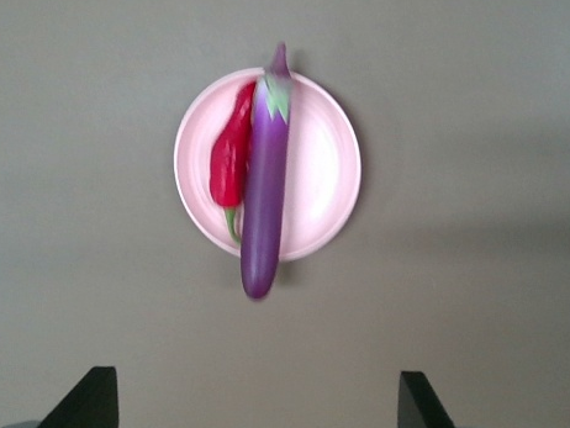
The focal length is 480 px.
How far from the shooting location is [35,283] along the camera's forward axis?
0.61 metres

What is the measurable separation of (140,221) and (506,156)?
1.336 ft

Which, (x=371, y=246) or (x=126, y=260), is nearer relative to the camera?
(x=371, y=246)

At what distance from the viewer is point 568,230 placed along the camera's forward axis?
18.67 inches

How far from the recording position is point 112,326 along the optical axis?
60.3 centimetres

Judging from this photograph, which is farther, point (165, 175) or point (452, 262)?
point (165, 175)

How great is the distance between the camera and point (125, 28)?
1.704ft

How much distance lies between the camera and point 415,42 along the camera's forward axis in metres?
0.47

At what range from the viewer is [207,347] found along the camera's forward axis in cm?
58.3

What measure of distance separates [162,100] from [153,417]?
15.89 inches

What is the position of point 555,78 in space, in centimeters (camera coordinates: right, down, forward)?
(25.6, -12.9, 44.9)

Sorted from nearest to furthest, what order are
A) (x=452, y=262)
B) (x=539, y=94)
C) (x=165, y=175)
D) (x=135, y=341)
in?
1. (x=539, y=94)
2. (x=452, y=262)
3. (x=165, y=175)
4. (x=135, y=341)

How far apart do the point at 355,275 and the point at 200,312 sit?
7.59 inches

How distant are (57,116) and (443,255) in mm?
464

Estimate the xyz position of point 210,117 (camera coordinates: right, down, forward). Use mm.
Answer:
(-80, -103, 512)

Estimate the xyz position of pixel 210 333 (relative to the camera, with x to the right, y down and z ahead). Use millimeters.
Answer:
(-91, 145, 579)

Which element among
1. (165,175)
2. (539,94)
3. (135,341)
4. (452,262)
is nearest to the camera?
(539,94)

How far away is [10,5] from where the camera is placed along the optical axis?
53.9cm

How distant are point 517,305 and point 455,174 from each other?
0.508 feet

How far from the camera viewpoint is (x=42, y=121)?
561 mm

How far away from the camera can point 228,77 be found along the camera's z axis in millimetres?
483

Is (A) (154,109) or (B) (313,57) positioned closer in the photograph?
(B) (313,57)

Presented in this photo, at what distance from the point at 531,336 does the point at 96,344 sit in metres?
0.52
